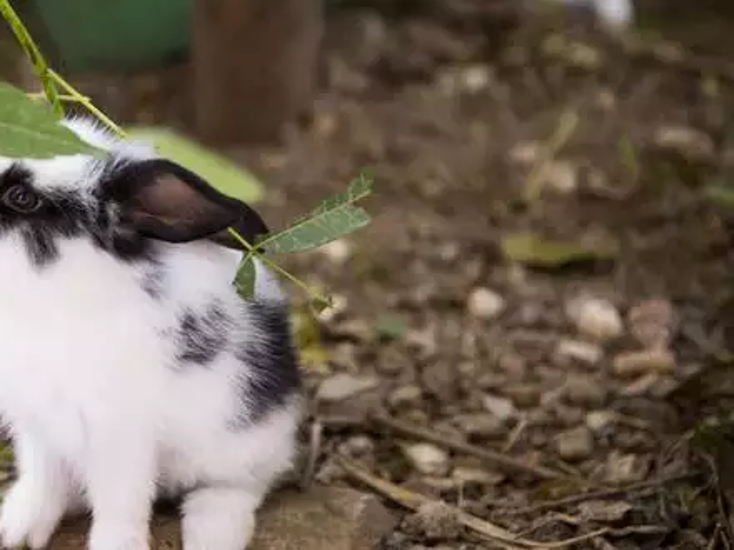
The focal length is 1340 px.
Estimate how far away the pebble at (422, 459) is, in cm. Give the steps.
Opposite edges: (402, 451), (449, 458)
Physical size ≈ 8.8 cm
Size in pixels = √((449 − 402)² + (458 − 451)²) = 48 px
Depth = focal length × physical size ÷ size in pixels = 1340 × 8.8 ÷ 48 = 245.7 cm
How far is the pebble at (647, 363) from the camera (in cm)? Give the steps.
Opposite edges: (612, 365), (675, 359)
Physical size ≈ 13.1 cm
Size in pixels = √((675 − 612)² + (365 − 359)²) = 63 px
Depth = focal length × physical size ÷ size in pixels = 1340 × 13.1 ÷ 63 = 278.6 cm
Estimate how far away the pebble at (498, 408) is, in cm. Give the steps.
Opposite edges: (480, 398), (516, 411)
Physical size ≈ 7.6 cm
Size in pixels = √((516 − 480)² + (411 − 398)²) = 38 px
Depth = focal length × physical size ÷ size in pixels = 1340 × 7.6 ÷ 38 = 268.0 cm
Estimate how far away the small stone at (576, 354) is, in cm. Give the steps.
Opposite edges: (556, 344), (602, 357)
Physical size ≈ 10.3 cm
Size in pixels = √((602 − 556)² + (357 − 344)²) = 48 px
Depth = focal length × physical size ÷ size in pixels = 1340 × 10.3 ÷ 48 = 287.5 cm
